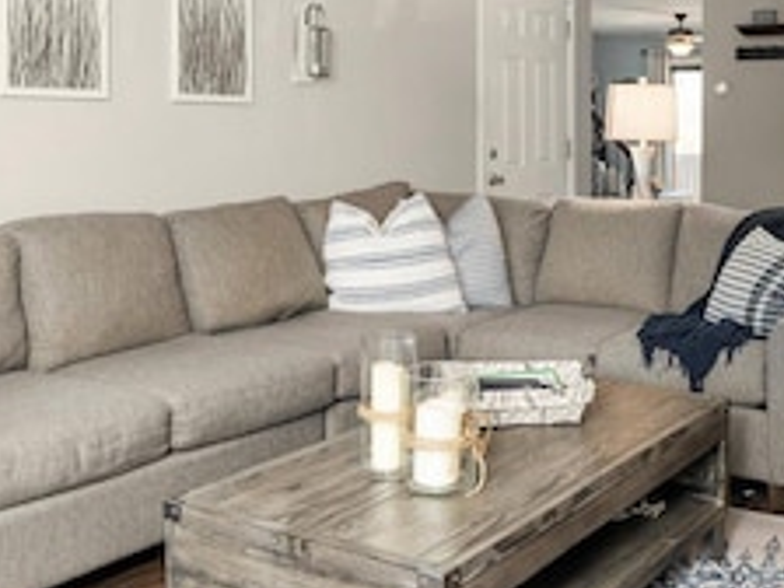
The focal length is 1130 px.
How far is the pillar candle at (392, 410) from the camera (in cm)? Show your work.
Opposite edges: (391, 358), (383, 476)
True span ≈ 25.6 cm
Span in pixels = √((391 − 383)² + (476 − 358)²) = 118 px
Depth = focal length × true span / span in pixels = 1130 × 25.6 / 118 = 245.2 cm
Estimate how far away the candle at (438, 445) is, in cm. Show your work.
Opposite edges: (442, 394), (435, 495)
True span ≈ 21.0 cm
Span in pixels = √((442 − 435)² + (495 − 394)²) = 101 px
Depth = focal length × true span / span in pixels = 1130 × 21.0 / 101 = 235.0 cm
